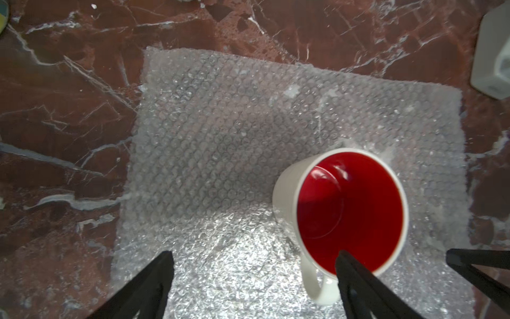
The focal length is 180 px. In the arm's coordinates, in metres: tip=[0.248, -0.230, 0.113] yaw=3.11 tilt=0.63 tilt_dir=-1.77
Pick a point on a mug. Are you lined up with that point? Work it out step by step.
Mug: pixel (351, 209)
Spot straight below the gripper: (242, 222)
Gap right in the image: about 0.112 m
Gap up in the image: about 0.015 m
Image right, in the arm's axes = (cos(yaw), sin(yaw)) = (cos(3.11), sin(3.11)) = (-1.000, 0.032)
Image up, in the arm's axes = (-sin(yaw), cos(yaw)) = (-0.032, -1.000)
Move = gap right * image right + gap up * image up = 0.112 * (-1.000, 0.032) + 0.015 * (-0.032, -1.000) = (-0.112, -0.011) m
New position = tip + move = (0.248, -0.230) + (-0.112, -0.011) = (0.136, -0.241) m
Length of the move = sqrt((-0.112)^2 + (-0.011)^2) = 0.113 m
Lined up (within 0.02 m)? 0.113 >= 0.02, so no
